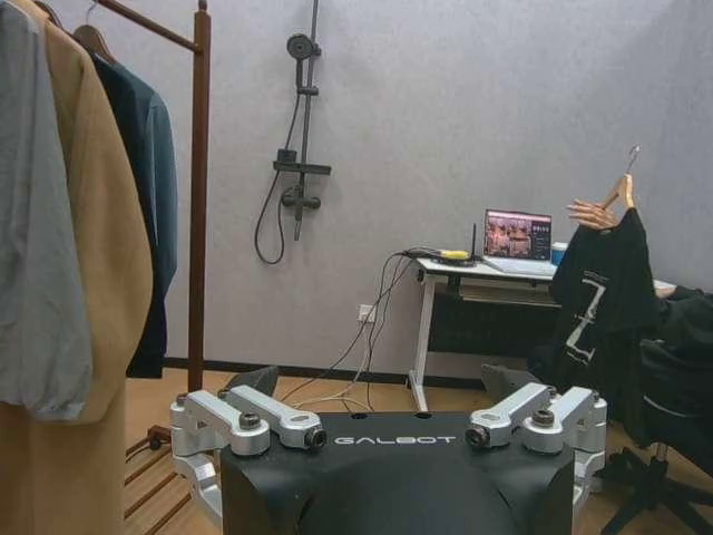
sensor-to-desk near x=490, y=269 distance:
192 centimeters
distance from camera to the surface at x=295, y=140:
217 centimeters
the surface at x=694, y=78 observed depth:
206 centimeters
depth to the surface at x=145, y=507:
133 centimeters
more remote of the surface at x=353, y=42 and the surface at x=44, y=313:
the surface at x=353, y=42
